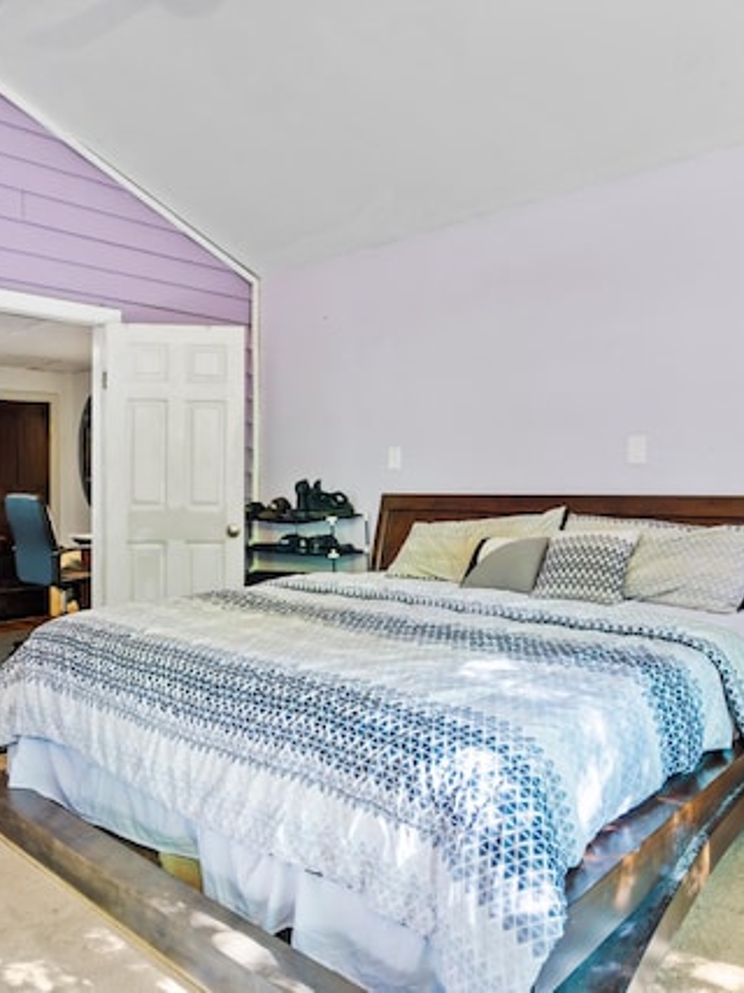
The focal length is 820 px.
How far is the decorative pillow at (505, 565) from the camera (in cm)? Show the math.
Edge pixels: (462, 585), (548, 538)
Physical span ≈ 39.4 cm
Apparent span = √((548 − 462)² + (585 − 538)²) = 98 px
Distance = focal length × physical span ÷ apparent span = 820 × 39.4 ÷ 98 = 329.7 cm
